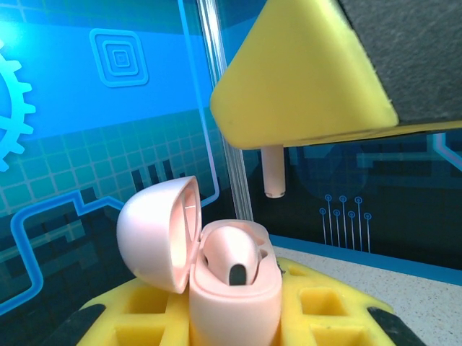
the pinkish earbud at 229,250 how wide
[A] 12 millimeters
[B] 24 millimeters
[A] 12 millimeters
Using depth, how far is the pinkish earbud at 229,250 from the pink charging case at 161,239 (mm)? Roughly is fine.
14 millimeters
